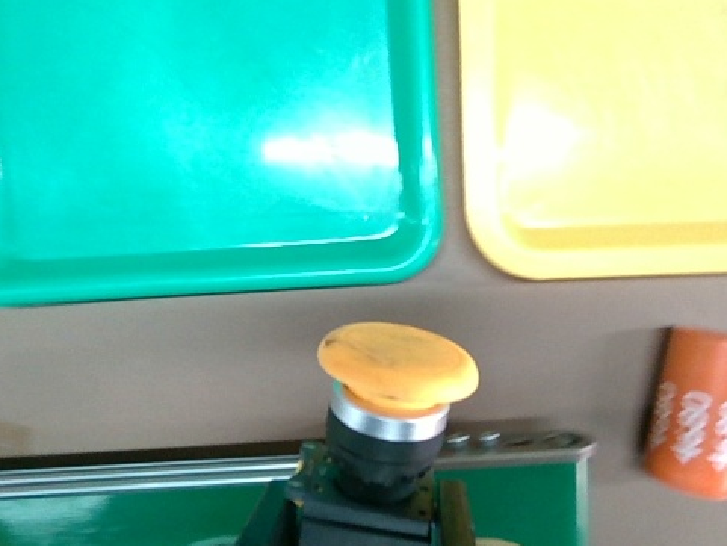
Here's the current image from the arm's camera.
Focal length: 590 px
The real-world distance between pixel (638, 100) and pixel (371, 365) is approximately 23.8 cm.
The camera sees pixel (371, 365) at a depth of 14.1 cm.
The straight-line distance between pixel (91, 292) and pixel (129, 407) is 7.1 cm.
